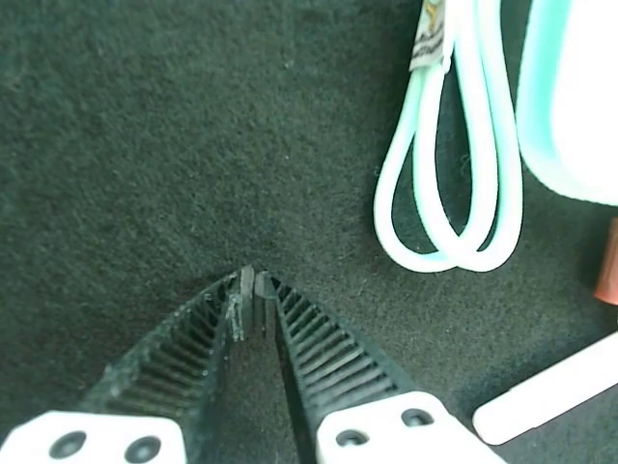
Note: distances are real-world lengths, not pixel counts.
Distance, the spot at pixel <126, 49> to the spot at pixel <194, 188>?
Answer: 2in
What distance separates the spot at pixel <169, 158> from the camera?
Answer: 6in
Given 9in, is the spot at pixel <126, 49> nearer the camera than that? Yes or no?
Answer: yes
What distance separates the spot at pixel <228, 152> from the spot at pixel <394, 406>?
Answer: 4in
